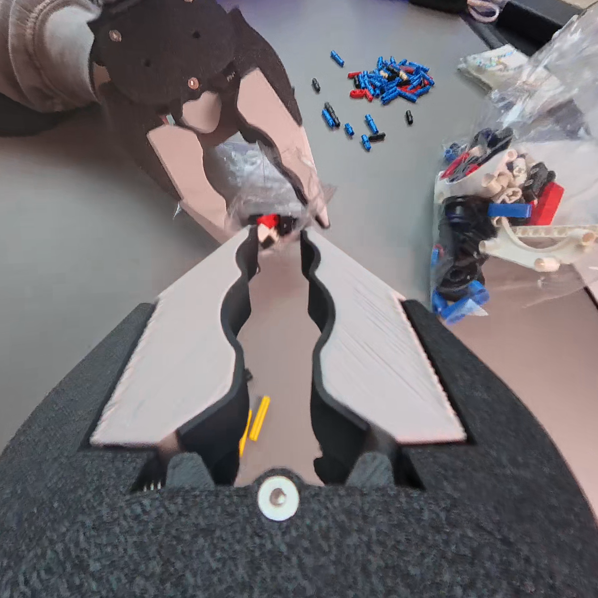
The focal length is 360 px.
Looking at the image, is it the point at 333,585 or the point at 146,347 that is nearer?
the point at 333,585

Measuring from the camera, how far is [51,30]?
0.723ft

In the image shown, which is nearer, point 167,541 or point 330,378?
point 167,541

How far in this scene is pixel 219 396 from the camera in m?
0.072

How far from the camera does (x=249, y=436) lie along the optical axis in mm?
206

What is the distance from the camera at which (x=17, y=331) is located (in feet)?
0.705

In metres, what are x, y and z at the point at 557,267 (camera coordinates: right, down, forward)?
(0.130, -0.017, 0.188)

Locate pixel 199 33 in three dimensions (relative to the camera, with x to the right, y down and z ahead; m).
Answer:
(-0.054, -0.144, 0.179)

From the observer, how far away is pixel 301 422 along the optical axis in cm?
21.3

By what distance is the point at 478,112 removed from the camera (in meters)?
0.363

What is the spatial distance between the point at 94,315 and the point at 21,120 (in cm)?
19.7

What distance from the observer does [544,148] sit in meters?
0.243

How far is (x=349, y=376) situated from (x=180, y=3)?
0.211 m

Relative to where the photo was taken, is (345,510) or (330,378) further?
(330,378)

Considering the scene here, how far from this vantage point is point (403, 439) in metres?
0.067

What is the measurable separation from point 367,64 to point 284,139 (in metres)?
0.261

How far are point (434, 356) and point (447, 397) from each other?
11 millimetres
